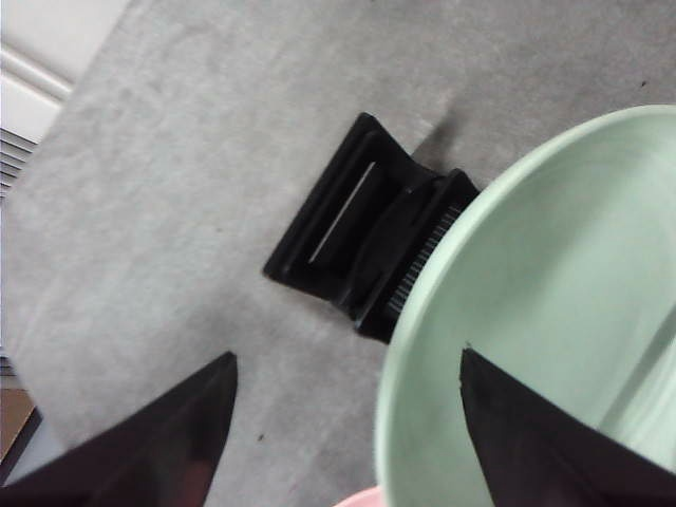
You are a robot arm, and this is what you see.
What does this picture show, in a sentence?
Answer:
It shows a close view from a gripper with dark fingers over a grey surface, with a pale green dish and a black slotted object.
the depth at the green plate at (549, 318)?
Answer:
0.197 metres.
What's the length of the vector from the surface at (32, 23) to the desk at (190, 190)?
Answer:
0.969 metres.
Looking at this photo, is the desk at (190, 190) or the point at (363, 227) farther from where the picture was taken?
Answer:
The desk.
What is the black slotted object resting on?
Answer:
The black slotted object is resting on a mottled grey surface.
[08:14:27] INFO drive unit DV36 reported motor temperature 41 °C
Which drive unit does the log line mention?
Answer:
The log line mentions drive unit DV36.
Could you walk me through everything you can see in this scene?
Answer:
A pale green, plate-like dish fills much of the right side, next to a black object with slots and ridges on a mottled grey surface. Two dark gripper fingers reach in from the bottom, and the edge of something pink shows between them. White and brown items are partly visible along the left edge.
